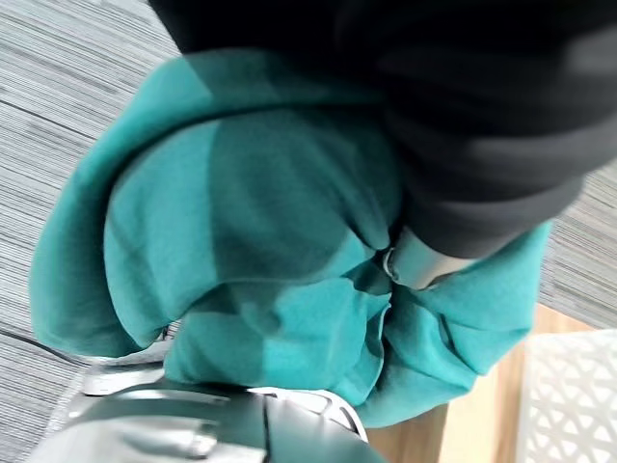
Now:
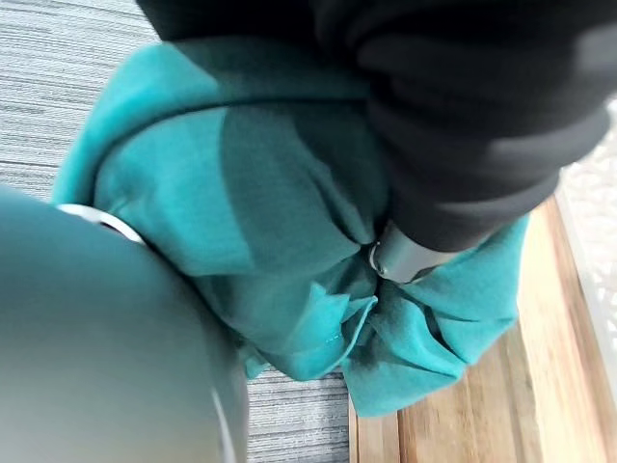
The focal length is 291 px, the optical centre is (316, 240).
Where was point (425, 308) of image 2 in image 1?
on the gripper
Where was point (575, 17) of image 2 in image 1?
on the gripper
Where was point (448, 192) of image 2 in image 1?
on the gripper
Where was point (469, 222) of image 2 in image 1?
on the gripper
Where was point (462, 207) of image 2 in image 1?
on the gripper
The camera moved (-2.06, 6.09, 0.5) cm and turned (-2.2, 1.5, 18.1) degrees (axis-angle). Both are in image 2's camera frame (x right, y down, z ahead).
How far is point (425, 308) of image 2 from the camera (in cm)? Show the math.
In image 1: it moves with the camera, so can't triangulate
Depth by eye ≈ 11.3 cm
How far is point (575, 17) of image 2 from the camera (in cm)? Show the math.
In image 1: it moves with the camera, so can't triangulate
Depth by eye ≈ 3.9 cm
